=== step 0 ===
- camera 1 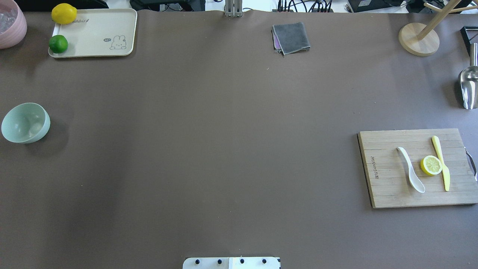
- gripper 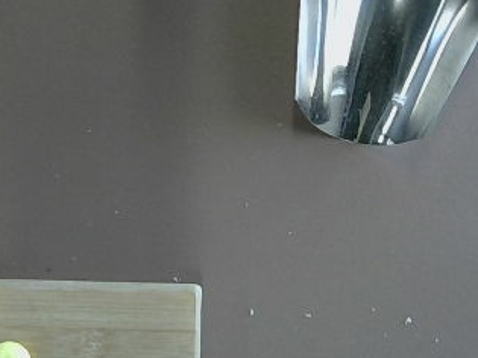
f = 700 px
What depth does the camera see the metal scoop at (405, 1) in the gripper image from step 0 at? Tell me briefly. Roughly 0.328 m.
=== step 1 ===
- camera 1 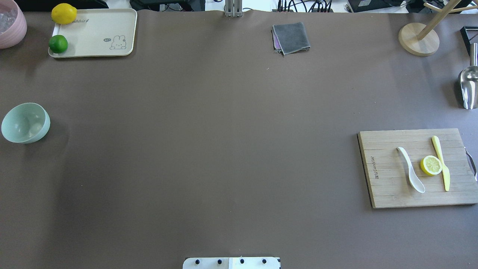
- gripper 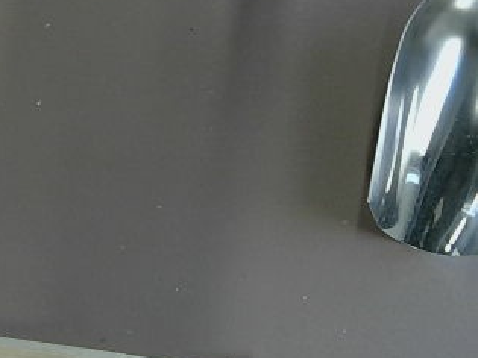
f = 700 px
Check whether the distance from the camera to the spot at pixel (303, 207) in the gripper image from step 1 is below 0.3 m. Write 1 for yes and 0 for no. 0
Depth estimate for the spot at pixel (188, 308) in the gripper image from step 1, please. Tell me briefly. 0.372 m, roughly.
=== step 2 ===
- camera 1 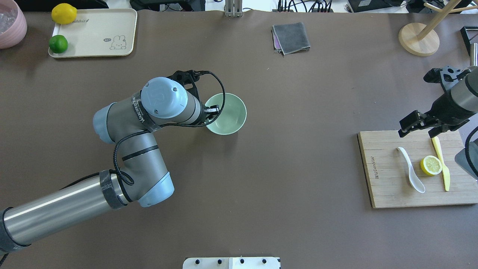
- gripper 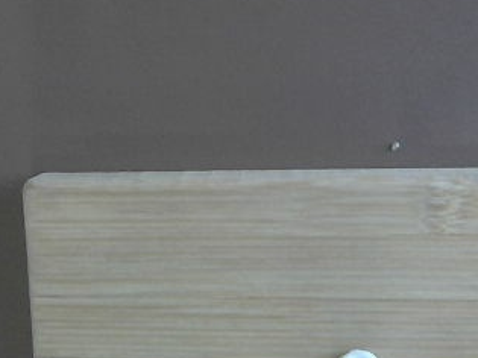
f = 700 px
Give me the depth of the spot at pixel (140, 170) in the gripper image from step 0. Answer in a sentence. The camera is 0.364 m from the spot at pixel (140, 170) in the gripper image from step 0.
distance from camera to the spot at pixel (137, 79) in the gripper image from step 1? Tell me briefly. About 0.376 m from the camera.
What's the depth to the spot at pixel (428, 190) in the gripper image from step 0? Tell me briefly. Approximately 0.359 m.
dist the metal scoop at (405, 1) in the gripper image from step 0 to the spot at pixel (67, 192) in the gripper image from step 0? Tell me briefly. ~0.195 m
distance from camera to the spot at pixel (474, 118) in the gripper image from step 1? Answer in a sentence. Its depth is about 0.344 m.
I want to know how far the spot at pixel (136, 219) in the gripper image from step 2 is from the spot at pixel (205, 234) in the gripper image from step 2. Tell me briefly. 0.024 m or so.
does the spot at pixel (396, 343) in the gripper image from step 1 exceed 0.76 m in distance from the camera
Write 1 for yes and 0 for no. 0
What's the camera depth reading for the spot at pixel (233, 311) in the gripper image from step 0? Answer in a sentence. That's 0.366 m.
